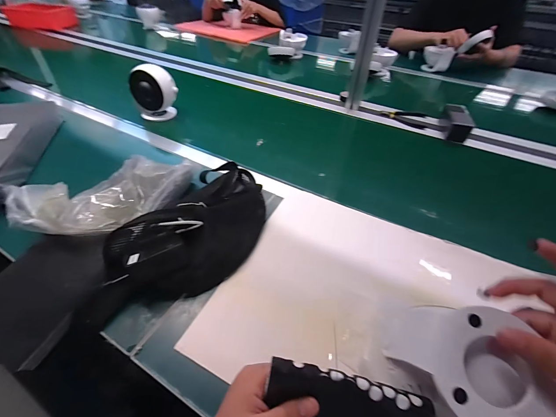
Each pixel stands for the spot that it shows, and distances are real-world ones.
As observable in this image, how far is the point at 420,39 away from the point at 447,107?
0.66 metres

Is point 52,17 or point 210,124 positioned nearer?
point 210,124

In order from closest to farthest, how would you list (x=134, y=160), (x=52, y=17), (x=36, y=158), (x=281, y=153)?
(x=134, y=160) → (x=36, y=158) → (x=281, y=153) → (x=52, y=17)

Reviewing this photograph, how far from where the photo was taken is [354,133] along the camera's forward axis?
950mm

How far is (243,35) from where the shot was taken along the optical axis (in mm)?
1678

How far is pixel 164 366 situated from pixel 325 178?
87.4 centimetres

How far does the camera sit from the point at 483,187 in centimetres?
53.7

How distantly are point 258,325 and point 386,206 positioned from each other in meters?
0.61

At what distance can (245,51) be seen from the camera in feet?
5.63

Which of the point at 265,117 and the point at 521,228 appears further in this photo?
the point at 265,117

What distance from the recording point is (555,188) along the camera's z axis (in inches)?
16.14

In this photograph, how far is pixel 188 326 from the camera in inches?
13.65

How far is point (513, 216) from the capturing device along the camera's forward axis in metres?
0.46

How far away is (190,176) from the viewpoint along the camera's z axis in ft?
1.77

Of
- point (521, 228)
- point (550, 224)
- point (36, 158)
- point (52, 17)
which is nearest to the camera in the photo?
point (550, 224)

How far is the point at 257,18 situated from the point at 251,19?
3.6 centimetres

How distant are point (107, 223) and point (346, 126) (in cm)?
82.3

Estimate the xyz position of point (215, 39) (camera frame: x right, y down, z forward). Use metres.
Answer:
(-0.362, -0.974, 1.524)

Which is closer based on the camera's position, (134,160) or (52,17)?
(134,160)

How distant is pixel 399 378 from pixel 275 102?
3.461 feet

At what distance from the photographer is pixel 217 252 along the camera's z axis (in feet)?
1.31

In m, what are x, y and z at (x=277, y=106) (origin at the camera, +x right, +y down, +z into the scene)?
(-0.003, -0.428, 1.116)

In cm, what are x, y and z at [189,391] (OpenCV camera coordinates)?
(-10.1, 20.8, 30.0)
